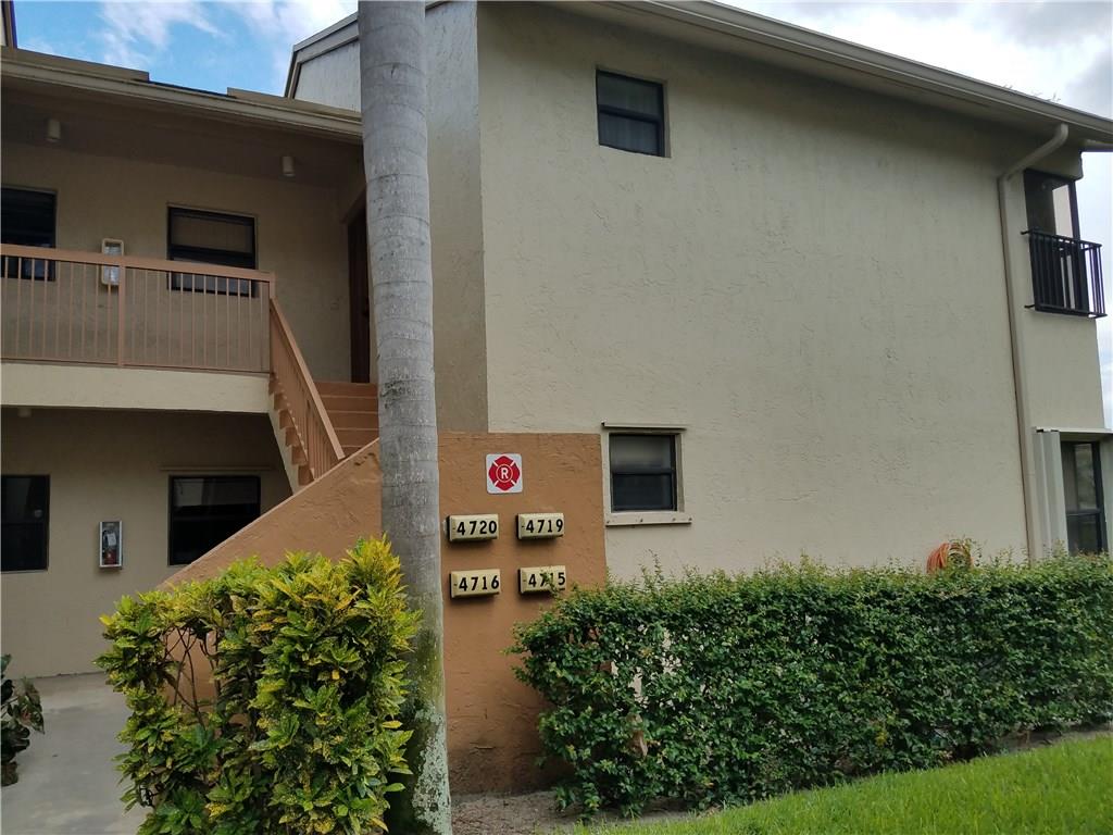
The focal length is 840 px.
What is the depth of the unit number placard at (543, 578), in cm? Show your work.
Edges: (518, 581), (567, 578)
Actual size: about 28.8 cm
Apparent size = sqrt((567 - 518)^2 + (581 - 578)^2) = 49 px
Distance from the camera = focal length * actual size / apparent size = 840 * 28.8 / 49 = 493.7 cm
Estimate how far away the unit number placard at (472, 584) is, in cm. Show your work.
Edges: (449, 584), (500, 581)
Actual size: about 29.1 cm
Apparent size = sqrt((500 - 449)^2 + (584 - 581)^2) = 51 px
Distance from the camera = focal length * actual size / apparent size = 840 * 29.1 / 51 = 479.3 cm
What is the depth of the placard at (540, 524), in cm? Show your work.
Edges: (516, 526), (564, 525)
Actual size: about 28.7 cm
Apparent size = sqrt((564 - 516)^2 + (526 - 525)^2) = 48 px
Distance from the camera = focal length * actual size / apparent size = 840 * 28.7 / 48 = 502.2 cm
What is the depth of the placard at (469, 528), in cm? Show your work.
Edges: (446, 529), (499, 527)
Actual size: about 30.3 cm
Apparent size = sqrt((499 - 446)^2 + (529 - 527)^2) = 53 px
Distance from the camera = focal length * actual size / apparent size = 840 * 30.3 / 53 = 480.2 cm
